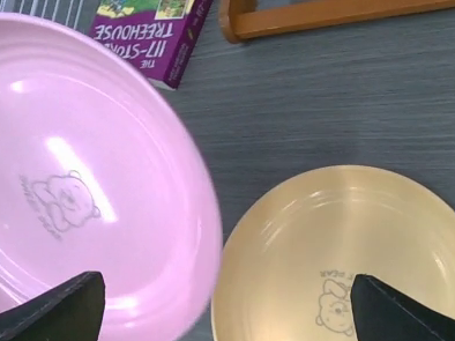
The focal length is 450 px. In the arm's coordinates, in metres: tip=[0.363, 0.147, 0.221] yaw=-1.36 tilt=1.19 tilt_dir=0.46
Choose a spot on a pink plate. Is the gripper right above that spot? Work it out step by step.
Pink plate: pixel (15, 124)
Where the gripper would land: (382, 314)
Offset right in the picture ≈ -0.136 m
Offset up in the picture ≈ 0.094 m
Picture right, in the arm's axes = (cos(yaw), sin(yaw)) = (cos(-1.36), sin(-1.36)) = (0.209, -0.978)
Picture up, in the arm's axes = (-sin(yaw), cos(yaw)) = (0.978, 0.209)
Move = offset right × picture right + offset up × picture up = -0.136 × (0.209, -0.978) + 0.094 × (0.978, 0.209) = (0.064, 0.153) m
Goal = tip + move = (0.363, 0.147) + (0.064, 0.153) = (0.427, 0.300) m
Length of the move = √(0.064² + 0.153²) = 0.166 m
Lined up (within 0.02 m)? 0.166 ≥ 0.02, so no
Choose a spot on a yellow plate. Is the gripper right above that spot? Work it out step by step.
Yellow plate: pixel (333, 223)
Where the gripper would land: (382, 314)
Offset right in the picture ≈ -0.027 m
Offset up in the picture ≈ 0.065 m
Picture right, in the arm's axes = (cos(yaw), sin(yaw)) = (cos(-1.36), sin(-1.36)) = (0.209, -0.978)
Picture up, in the arm's axes = (-sin(yaw), cos(yaw)) = (0.978, 0.209)
Move = offset right × picture right + offset up × picture up = -0.027 × (0.209, -0.978) + 0.065 × (0.978, 0.209) = (0.058, 0.040) m
Goal = tip + move = (0.363, 0.147) + (0.058, 0.040) = (0.421, 0.187) m
Length of the move = √(0.058² + 0.040²) = 0.070 m
Lined up (within 0.02 m)? 0.070 ≥ 0.02, so no
